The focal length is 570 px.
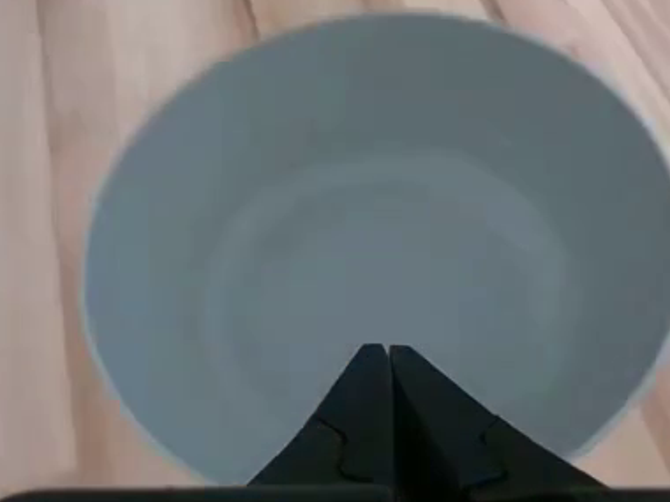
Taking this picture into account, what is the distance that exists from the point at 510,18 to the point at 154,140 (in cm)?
25.9

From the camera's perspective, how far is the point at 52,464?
25.8cm

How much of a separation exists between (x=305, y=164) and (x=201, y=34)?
0.192 meters

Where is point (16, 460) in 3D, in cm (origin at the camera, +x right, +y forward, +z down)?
(-14.6, 26.0, 9.6)

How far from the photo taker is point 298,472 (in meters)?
0.060

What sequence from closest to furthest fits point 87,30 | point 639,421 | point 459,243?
point 459,243, point 639,421, point 87,30

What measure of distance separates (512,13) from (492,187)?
19.3 centimetres

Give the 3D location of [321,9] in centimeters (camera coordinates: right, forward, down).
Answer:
(-0.8, 36.6, -15.2)

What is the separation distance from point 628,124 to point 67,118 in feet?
1.007

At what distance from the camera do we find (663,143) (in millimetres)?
303

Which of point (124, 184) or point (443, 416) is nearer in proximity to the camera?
point (443, 416)

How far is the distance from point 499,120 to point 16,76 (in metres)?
0.312

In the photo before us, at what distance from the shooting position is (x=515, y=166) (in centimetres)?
20.4

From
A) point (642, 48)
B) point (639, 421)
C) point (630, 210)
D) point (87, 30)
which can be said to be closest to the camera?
point (630, 210)

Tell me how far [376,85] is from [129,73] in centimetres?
21.2

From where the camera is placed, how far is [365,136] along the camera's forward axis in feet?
0.719

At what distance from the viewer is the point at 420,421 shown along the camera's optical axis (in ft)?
0.252

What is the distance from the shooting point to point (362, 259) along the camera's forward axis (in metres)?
0.219

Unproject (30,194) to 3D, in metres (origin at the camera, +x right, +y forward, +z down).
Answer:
(-0.171, 0.325, -0.032)

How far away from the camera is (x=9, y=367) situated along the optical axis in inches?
11.04

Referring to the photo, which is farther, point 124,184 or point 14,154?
point 14,154

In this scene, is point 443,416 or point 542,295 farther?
point 542,295

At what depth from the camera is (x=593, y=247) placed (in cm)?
18.2
